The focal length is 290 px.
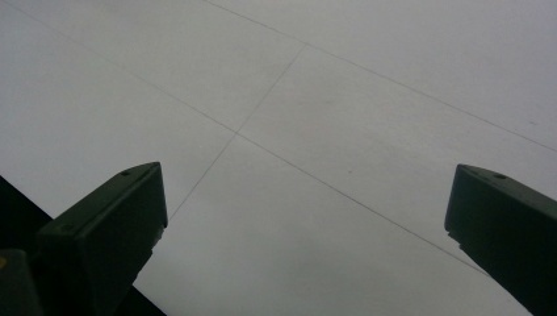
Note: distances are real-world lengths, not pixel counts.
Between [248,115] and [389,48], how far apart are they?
11.9 centimetres

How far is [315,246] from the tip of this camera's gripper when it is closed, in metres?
0.069

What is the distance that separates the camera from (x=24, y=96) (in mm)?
218

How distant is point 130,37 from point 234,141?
13.6cm

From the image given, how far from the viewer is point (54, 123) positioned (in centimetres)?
20.7

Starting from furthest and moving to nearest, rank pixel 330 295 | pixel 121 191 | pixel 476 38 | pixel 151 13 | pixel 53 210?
pixel 151 13
pixel 476 38
pixel 53 210
pixel 330 295
pixel 121 191

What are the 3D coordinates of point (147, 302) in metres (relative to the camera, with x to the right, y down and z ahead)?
(-0.072, 0.080, 0.156)

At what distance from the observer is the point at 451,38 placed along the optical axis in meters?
0.216

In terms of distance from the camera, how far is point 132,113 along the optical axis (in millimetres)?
206

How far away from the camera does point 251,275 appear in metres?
0.159

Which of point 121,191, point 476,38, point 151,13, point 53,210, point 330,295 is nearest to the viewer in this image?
point 121,191

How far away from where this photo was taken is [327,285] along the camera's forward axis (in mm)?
155

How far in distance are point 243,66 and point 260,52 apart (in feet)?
0.061

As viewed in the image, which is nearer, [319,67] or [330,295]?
[330,295]

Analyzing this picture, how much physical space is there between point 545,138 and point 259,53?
201 millimetres

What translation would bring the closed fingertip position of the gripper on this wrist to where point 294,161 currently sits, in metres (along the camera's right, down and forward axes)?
(0.002, -0.004, 0.072)

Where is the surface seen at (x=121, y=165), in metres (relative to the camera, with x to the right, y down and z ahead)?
(-0.105, 0.005, 0.191)

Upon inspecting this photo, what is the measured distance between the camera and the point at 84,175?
0.189 meters

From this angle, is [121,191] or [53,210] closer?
[121,191]

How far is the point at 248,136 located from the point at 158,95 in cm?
7.8

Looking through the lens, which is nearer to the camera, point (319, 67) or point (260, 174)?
point (260, 174)

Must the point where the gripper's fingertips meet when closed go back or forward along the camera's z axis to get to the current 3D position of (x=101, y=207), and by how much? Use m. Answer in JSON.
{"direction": "back", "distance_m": 0.048}

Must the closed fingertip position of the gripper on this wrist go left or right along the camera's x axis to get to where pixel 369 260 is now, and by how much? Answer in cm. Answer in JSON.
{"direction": "right", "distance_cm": 4.2}

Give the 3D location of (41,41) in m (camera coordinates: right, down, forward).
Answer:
(-0.200, -0.098, 0.240)

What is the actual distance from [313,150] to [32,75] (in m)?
0.230

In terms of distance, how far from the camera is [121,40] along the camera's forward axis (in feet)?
0.775

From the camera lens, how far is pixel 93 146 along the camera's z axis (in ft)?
0.647
